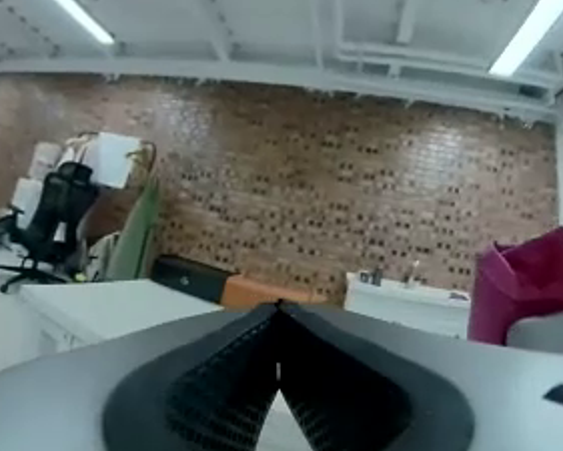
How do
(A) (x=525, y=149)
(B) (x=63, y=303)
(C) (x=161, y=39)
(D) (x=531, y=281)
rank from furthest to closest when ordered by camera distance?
(C) (x=161, y=39)
(A) (x=525, y=149)
(B) (x=63, y=303)
(D) (x=531, y=281)

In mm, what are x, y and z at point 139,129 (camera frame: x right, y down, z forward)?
(-1561, -1000, 2978)

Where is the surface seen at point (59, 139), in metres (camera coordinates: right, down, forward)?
(-2.840, -0.971, 3.201)

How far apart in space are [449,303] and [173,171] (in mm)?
2589

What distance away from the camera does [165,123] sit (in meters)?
2.92

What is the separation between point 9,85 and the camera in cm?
357.8

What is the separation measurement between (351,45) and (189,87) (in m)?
1.78

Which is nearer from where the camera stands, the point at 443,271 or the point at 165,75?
the point at 443,271

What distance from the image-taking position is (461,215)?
7.786ft

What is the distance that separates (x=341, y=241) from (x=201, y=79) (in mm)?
2204

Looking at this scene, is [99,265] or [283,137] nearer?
[99,265]

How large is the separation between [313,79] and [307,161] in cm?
83.5

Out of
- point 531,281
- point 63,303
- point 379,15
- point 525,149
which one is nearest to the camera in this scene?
point 531,281

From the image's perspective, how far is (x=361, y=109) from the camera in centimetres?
259.5

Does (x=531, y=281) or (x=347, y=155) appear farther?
(x=347, y=155)

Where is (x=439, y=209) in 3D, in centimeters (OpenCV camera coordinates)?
(132.4, -9.4, 241.0)

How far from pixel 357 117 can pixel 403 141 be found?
47.0 cm

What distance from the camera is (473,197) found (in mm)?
2362

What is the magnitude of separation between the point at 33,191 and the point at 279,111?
289.9cm

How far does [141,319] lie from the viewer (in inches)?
22.69

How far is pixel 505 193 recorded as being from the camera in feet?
7.58

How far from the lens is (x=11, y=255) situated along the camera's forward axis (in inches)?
104.00

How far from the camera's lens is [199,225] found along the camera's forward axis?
2.75 metres
